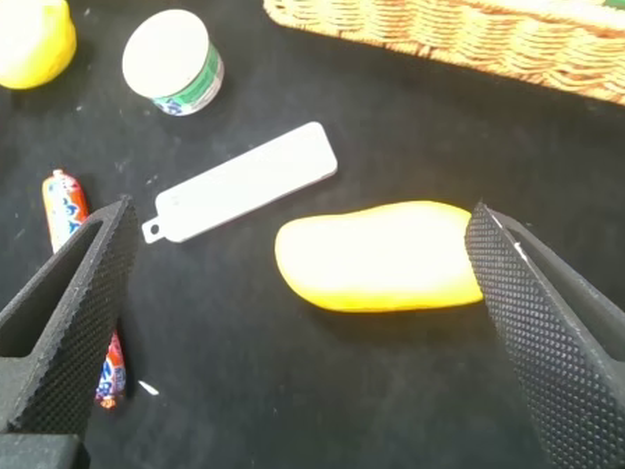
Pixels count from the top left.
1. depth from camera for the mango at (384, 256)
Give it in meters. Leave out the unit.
0.238
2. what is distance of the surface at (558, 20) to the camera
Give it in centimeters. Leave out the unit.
23.0
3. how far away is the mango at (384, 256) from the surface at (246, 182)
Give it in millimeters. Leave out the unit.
116
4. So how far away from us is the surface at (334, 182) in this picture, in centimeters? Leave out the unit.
30.0
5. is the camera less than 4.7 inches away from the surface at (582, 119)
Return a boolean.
false
